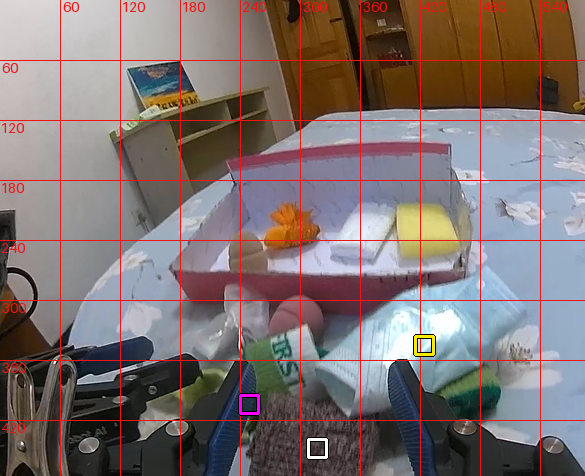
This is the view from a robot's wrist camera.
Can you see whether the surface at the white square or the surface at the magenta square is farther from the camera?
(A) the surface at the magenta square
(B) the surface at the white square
B
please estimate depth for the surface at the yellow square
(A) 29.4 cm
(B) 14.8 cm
B
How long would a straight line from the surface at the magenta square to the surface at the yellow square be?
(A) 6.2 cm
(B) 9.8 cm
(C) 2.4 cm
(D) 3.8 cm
B
